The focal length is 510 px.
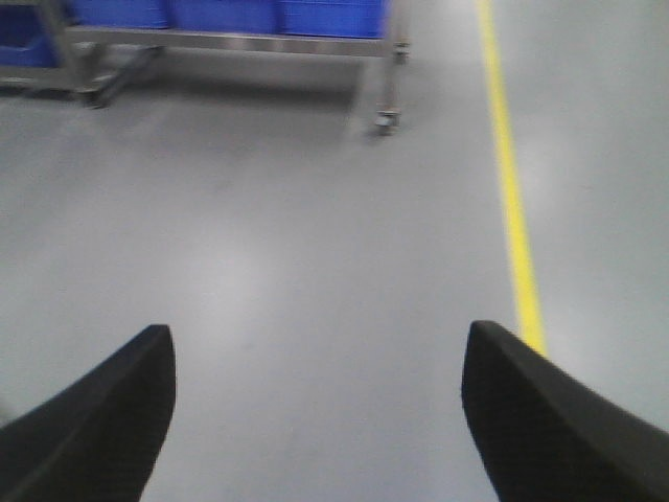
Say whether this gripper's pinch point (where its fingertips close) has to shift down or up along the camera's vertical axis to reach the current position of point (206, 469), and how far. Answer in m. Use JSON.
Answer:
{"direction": "down", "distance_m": 0.507}

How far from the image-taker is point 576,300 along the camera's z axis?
1471 millimetres

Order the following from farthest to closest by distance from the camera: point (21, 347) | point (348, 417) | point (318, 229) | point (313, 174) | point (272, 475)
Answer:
point (313, 174) → point (318, 229) → point (21, 347) → point (348, 417) → point (272, 475)

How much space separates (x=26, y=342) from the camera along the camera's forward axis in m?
1.445

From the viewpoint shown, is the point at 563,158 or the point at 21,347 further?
the point at 563,158

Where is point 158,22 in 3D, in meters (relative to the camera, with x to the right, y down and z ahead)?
(-0.686, -0.862, 2.181)

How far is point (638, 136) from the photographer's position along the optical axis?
2.102m

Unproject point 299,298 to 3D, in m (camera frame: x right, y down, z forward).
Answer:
(-0.066, 0.209, 1.521)

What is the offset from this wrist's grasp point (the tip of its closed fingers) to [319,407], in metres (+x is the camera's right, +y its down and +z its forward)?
(-0.007, 0.405, 1.134)

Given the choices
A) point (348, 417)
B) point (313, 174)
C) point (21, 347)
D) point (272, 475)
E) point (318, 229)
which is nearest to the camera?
point (272, 475)

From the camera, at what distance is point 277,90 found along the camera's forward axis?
2.551 m

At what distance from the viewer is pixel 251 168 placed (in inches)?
80.56

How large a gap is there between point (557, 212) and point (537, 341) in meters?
0.576

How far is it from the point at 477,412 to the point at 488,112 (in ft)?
7.737

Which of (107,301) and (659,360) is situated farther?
(107,301)

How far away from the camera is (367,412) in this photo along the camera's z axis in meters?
1.239

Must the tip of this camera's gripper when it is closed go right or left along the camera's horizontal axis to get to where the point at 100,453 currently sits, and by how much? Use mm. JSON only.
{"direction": "left", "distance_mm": 35}

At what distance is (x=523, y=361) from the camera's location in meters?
0.099

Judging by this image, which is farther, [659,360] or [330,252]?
[330,252]

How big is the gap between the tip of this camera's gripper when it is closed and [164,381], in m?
0.035

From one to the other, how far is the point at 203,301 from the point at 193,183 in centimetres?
61.9

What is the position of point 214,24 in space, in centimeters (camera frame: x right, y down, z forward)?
(-44.2, -83.9, 214.2)

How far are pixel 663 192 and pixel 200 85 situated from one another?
207.6 centimetres

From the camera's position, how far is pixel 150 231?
5.821 ft

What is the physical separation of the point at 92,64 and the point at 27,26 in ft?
1.155

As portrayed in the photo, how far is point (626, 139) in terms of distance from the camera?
209.1cm

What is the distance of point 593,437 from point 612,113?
2.547 meters
